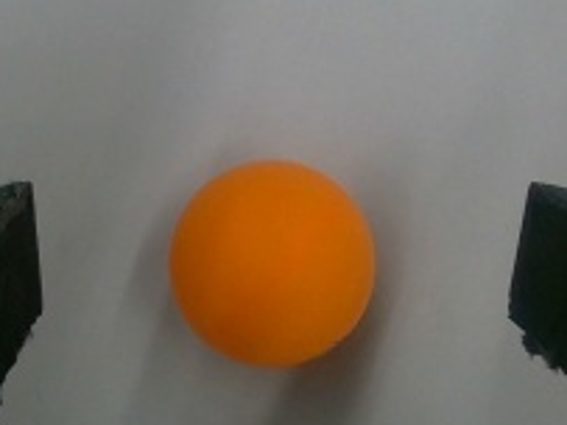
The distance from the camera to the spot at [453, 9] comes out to 15.6 cm.
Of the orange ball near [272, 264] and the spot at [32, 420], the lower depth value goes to the orange ball near [272, 264].
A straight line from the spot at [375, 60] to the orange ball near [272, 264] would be 6.8 cm long.
